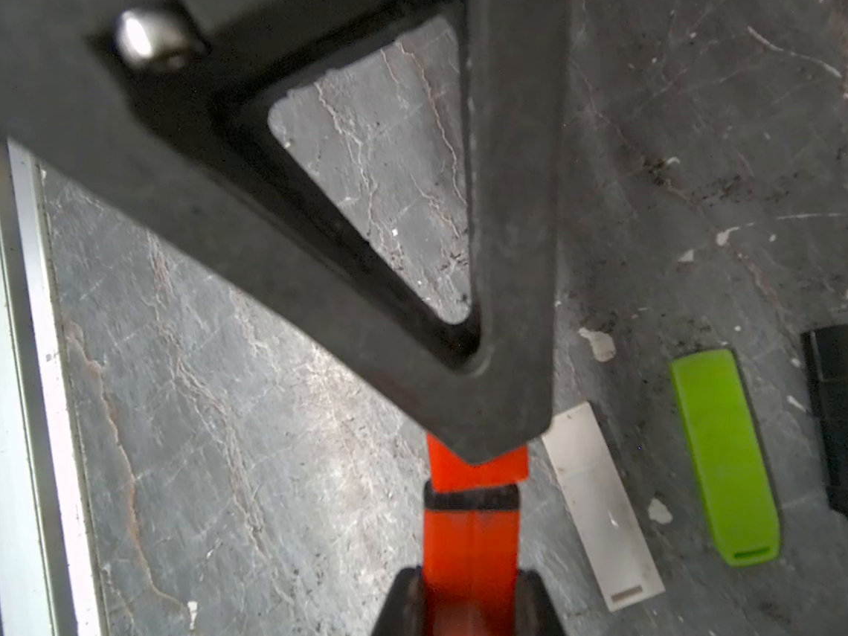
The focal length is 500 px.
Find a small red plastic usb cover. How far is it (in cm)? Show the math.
Position in the image: (471, 495)
Edges: (422, 565), (516, 572)
Size in pixels = √((516 − 422)² + (572 − 565)²) = 94 px
Physical size ≈ 1.7 cm
Depth = focal length × physical size / size in pixels = 500 × 1.7 / 94 = 9.0 cm
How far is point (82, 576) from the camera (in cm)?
18.3
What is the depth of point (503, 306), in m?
0.07
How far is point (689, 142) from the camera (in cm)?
16.7
